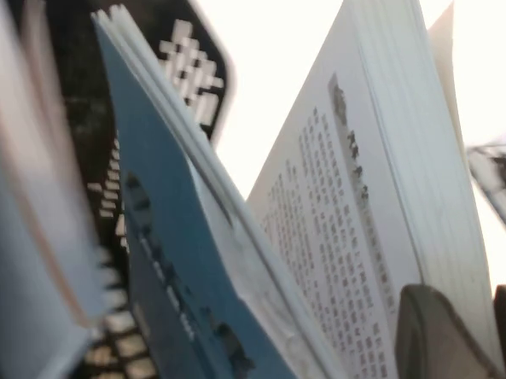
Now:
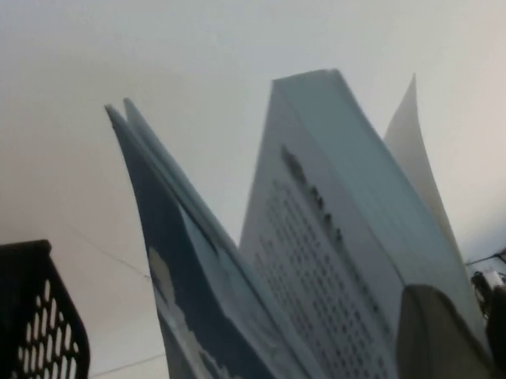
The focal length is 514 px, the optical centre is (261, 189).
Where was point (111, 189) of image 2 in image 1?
out of view
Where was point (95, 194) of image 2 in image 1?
out of view
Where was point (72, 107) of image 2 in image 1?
out of view
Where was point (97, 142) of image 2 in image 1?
out of view
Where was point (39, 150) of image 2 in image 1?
out of view
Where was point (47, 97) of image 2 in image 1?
out of view
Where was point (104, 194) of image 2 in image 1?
out of view
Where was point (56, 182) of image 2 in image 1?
out of view
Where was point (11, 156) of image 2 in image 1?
out of view
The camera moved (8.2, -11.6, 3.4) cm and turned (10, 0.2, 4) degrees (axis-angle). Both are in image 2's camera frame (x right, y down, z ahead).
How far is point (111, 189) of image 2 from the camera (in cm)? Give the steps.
Match in image 1: out of view, so can't triangulate
Depth by eye ≈ 39.3 cm
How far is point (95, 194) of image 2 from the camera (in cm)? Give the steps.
Match in image 1: out of view, so can't triangulate
Depth by eye ≈ 38.8 cm
